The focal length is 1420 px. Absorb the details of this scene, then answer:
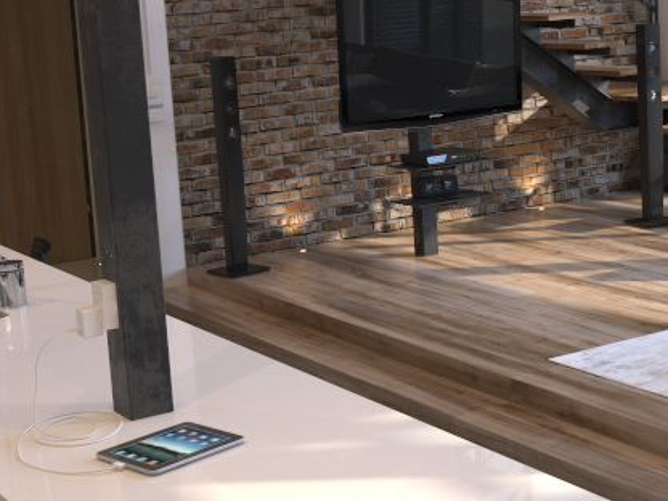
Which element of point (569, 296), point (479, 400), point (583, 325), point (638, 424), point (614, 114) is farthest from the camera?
point (614, 114)

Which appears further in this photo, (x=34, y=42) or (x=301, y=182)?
(x=34, y=42)

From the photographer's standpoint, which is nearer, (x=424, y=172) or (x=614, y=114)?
(x=424, y=172)

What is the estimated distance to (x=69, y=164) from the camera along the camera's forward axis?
31.5 ft

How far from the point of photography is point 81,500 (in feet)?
8.50

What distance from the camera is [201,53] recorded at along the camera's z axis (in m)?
8.08

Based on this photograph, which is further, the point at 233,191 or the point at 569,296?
the point at 233,191

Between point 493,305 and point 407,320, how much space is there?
18.0 inches

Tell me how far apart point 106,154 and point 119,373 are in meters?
0.47

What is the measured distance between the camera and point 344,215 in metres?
8.71

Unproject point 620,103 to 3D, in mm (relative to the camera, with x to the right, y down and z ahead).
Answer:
(1844, -946, 9111)

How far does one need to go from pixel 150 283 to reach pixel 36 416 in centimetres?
36

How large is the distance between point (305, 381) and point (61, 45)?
21.9ft

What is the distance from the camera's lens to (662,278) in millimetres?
7139

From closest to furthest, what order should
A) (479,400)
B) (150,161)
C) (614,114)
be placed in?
1. (150,161)
2. (479,400)
3. (614,114)

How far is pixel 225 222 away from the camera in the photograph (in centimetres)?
790

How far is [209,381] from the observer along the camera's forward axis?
130 inches

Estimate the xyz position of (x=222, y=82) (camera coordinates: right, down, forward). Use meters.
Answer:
(-0.61, -0.91, 7.72)

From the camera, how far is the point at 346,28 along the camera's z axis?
744 centimetres

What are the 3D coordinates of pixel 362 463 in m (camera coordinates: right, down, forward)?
(0.05, 0.40, 2.68)

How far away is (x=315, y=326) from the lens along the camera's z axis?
6963 mm

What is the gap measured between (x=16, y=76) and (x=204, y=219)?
1.98 m

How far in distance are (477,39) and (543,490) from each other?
5635 mm
